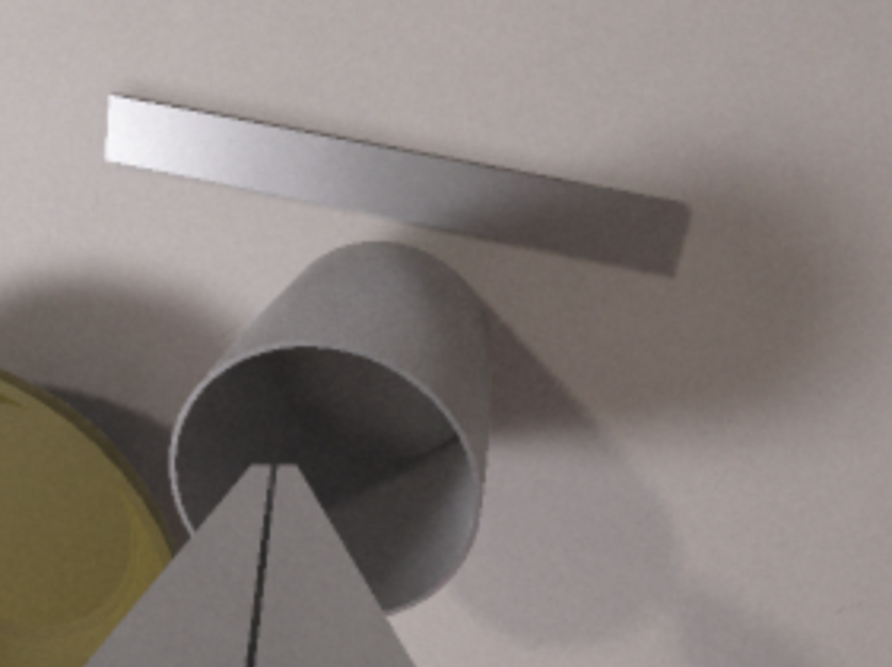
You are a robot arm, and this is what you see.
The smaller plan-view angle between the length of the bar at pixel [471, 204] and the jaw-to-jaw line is 8 deg.
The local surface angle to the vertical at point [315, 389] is 90 deg.
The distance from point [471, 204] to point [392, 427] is 5.7 centimetres.
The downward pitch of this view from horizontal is 66 deg.
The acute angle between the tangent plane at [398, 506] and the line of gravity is 2 deg.
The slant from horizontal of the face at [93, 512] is 0 deg.
